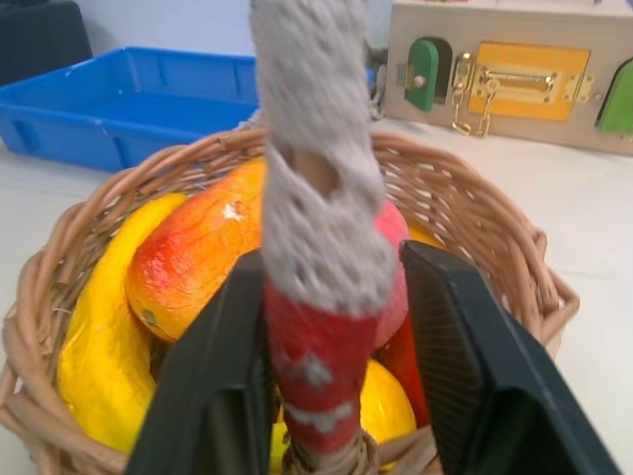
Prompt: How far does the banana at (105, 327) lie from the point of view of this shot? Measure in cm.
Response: It's 16.0 centimetres away.

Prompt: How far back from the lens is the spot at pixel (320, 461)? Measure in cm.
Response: About 7.4 centimetres from the camera.

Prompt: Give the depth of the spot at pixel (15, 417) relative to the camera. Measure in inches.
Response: I'd estimate 4.8 inches.

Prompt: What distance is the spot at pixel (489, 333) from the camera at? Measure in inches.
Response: I'd say 2.5 inches.

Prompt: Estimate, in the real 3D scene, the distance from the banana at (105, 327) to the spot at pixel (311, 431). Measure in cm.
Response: It's about 12.1 centimetres.

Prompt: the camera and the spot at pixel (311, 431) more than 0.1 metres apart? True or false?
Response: false

